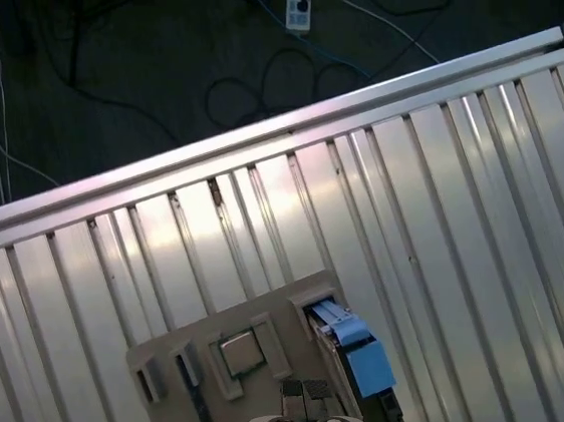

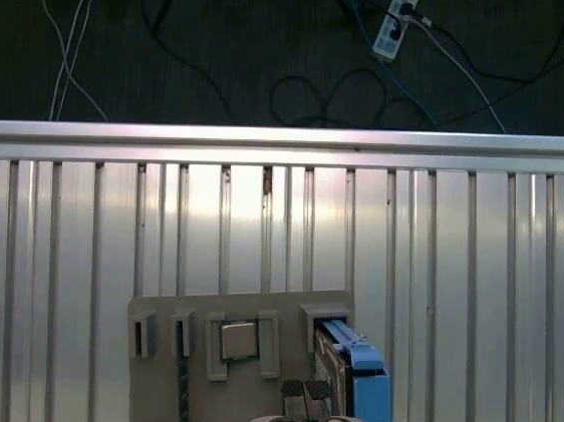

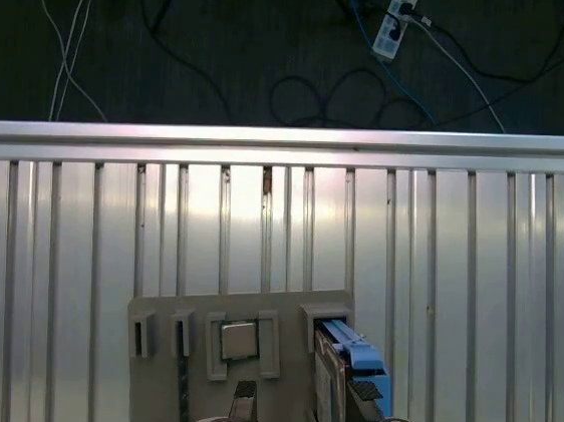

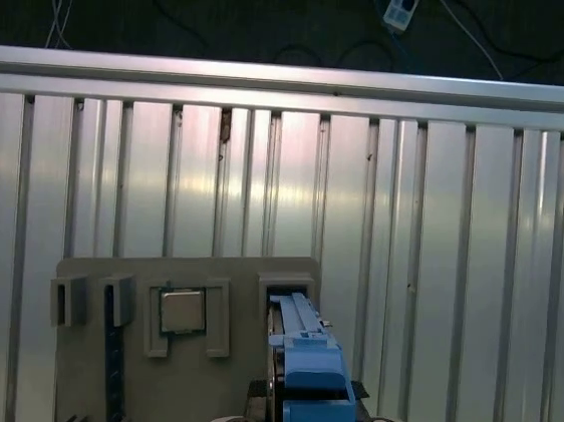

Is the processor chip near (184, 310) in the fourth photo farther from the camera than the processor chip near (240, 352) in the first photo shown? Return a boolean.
False

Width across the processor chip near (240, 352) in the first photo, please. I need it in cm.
3.2 centimetres

